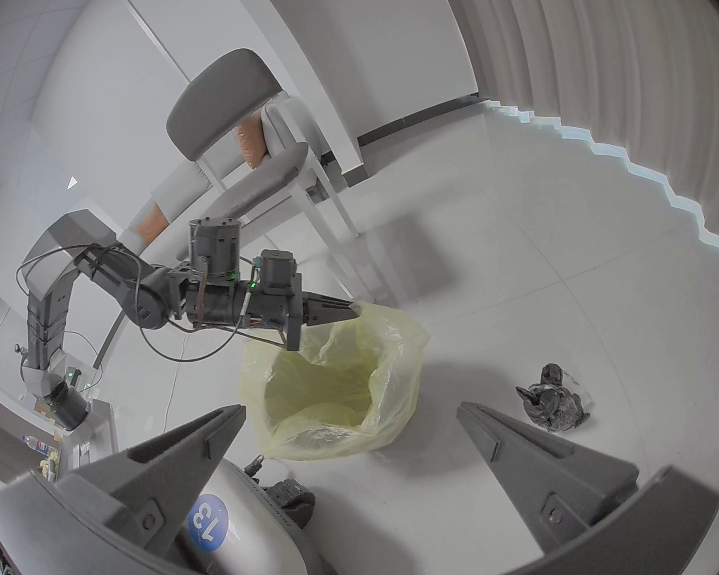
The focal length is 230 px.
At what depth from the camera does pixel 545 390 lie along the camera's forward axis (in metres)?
0.26

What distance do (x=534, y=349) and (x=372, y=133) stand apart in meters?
1.91

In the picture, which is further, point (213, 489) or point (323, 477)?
point (323, 477)

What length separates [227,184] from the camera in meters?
1.26

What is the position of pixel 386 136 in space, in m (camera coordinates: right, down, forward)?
(0.232, -1.236, 1.693)

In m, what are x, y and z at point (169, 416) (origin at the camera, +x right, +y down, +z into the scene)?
(-0.856, 0.582, 0.753)

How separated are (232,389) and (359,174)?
124.8 centimetres

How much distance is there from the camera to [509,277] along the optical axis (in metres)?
0.53

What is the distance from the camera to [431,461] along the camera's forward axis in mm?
374

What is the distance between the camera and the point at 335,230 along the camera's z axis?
1061mm

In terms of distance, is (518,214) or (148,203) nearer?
(518,214)

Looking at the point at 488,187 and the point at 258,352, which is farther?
the point at 488,187

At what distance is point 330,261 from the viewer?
36.60 inches

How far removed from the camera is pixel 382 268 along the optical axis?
0.77m

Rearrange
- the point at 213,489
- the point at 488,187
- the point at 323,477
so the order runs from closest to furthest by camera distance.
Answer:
the point at 213,489 < the point at 323,477 < the point at 488,187

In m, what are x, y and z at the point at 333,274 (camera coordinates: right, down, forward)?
(-0.099, -0.050, 0.869)

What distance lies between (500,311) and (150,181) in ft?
9.70

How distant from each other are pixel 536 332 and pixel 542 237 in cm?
30.9

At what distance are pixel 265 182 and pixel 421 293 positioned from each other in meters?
0.48

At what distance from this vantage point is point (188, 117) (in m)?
0.51

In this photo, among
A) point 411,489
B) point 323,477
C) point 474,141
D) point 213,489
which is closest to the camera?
point 213,489

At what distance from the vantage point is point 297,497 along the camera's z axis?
34.0 cm

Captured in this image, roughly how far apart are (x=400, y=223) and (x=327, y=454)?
804 millimetres
